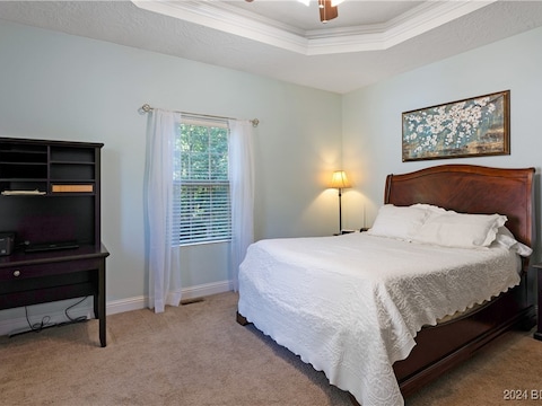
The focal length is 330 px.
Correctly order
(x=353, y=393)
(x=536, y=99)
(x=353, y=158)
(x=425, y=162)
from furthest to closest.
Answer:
(x=353, y=158), (x=425, y=162), (x=536, y=99), (x=353, y=393)

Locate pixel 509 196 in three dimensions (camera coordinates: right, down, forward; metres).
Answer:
(2.17, -0.06, 2.93)

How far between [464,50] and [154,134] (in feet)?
10.7

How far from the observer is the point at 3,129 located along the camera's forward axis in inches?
108

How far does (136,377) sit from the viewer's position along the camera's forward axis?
6.83ft

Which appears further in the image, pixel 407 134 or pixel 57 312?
pixel 407 134

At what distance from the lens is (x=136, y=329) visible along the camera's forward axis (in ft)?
9.19

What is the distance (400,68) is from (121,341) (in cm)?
395

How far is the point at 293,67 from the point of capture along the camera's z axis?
3749mm

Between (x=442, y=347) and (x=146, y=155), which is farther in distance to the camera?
(x=146, y=155)

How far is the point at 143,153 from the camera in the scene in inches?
131

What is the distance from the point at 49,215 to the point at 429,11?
3.76m

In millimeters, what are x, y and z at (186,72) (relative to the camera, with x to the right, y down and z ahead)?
(-899, -1398, 3526)

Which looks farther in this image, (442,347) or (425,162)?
(425,162)

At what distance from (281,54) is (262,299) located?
8.12 ft

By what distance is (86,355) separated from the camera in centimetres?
236

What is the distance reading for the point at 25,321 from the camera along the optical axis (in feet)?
9.16

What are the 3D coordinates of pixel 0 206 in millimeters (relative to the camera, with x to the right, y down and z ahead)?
(-2177, 32, 2684)

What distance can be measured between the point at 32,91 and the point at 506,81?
4282mm

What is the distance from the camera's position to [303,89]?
437 cm

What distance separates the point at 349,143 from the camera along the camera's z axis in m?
4.66

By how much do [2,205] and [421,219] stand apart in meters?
3.69

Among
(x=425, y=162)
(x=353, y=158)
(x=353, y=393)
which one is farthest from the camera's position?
(x=353, y=158)
